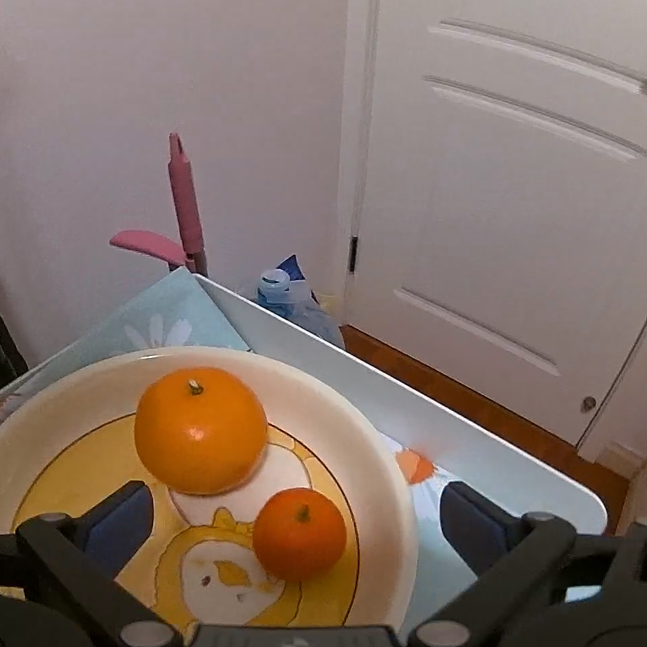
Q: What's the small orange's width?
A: 38 mm.
